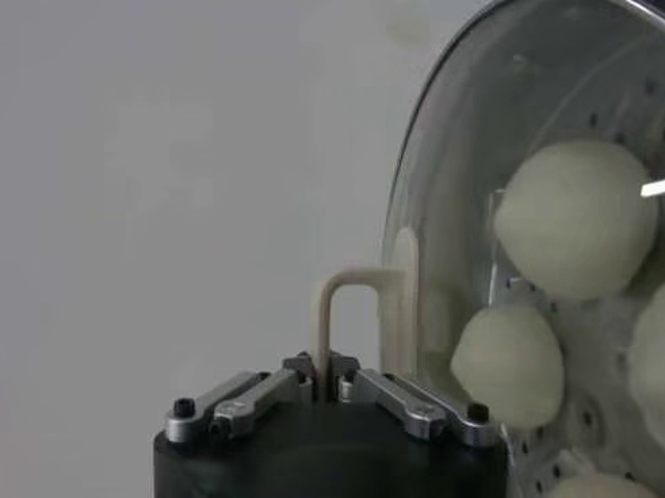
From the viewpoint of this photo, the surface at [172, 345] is 60.7 cm away.
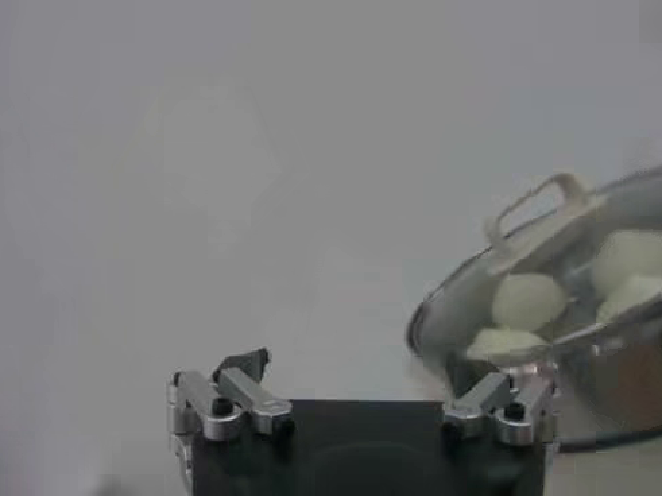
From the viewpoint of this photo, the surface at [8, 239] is 58.6 cm away.
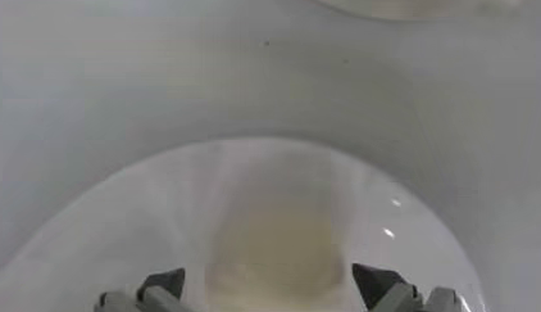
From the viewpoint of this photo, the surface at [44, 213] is 22.0 cm away.
